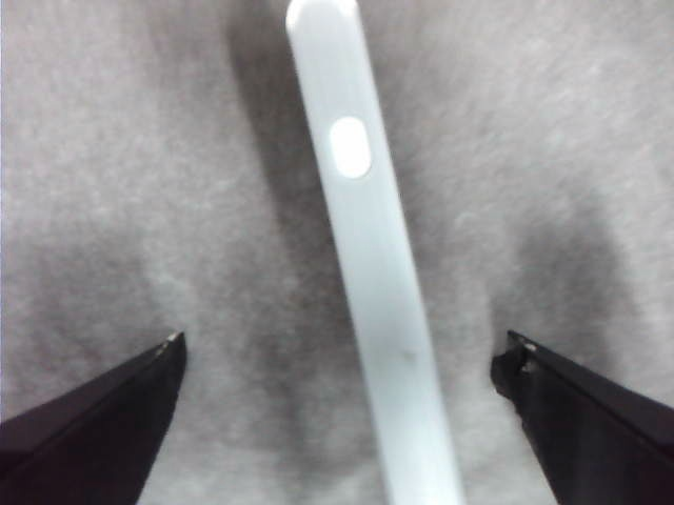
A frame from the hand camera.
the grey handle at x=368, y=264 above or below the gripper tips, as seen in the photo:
above
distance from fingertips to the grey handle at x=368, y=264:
1.0 inches
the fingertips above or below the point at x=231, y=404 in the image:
above
